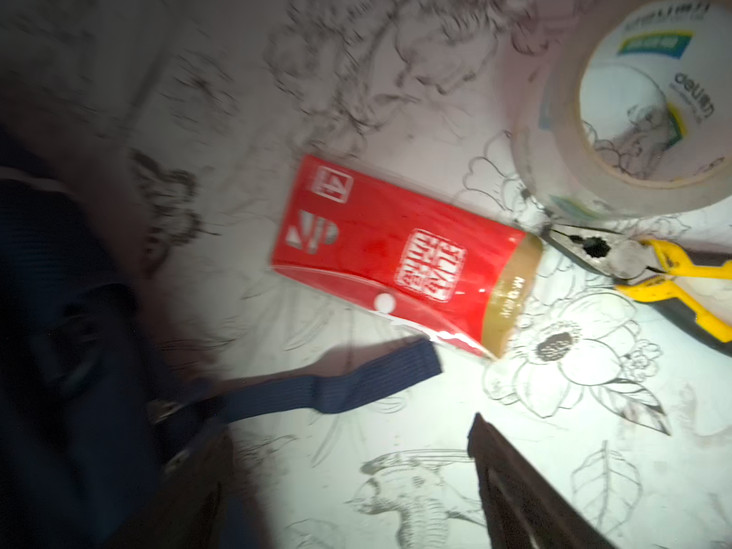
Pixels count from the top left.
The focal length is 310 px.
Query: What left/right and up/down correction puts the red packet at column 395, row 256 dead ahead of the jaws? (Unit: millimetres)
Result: 31 millimetres to the right, then 2 millimetres up
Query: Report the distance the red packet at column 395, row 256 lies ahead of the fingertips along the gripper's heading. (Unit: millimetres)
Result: 121 millimetres
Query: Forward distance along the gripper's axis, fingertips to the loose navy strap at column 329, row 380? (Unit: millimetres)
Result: 95 millimetres
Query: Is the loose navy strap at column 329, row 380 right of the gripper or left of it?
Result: left
